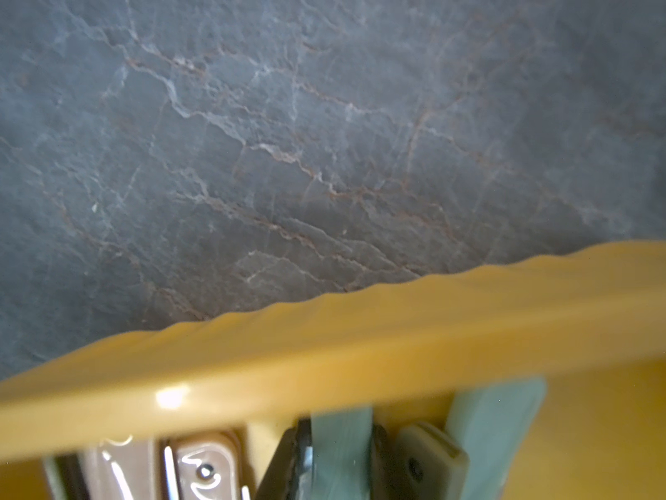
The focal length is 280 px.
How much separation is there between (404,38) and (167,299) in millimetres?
116

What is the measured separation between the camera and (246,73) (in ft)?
0.303

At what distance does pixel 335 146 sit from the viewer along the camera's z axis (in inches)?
3.70

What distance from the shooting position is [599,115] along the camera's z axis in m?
0.090

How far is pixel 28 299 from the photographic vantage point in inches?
4.07

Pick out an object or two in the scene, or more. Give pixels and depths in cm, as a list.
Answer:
- green knife (340, 450): 8.4 cm

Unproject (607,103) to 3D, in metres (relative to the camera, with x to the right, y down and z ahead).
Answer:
(0.089, -0.044, 0.090)

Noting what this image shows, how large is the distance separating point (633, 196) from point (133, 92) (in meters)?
0.170

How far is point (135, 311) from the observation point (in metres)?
0.103

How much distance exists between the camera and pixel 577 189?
9.3cm

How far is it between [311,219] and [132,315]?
0.074 metres

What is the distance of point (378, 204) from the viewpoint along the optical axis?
0.314 ft

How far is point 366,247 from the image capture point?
9.7cm

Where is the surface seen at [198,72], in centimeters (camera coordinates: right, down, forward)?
(-4.5, -5.5, 9.3)

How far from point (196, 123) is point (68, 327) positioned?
0.085 m

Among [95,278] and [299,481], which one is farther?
[95,278]
